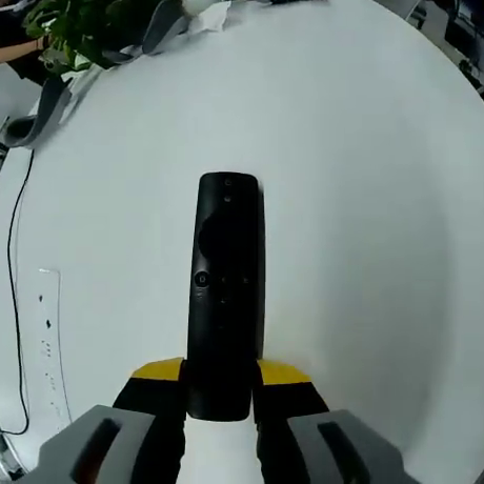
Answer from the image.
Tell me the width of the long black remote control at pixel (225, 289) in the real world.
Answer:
I'd estimate 3.8 centimeters.
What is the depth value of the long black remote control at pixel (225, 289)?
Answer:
About 11.7 centimeters from the camera.
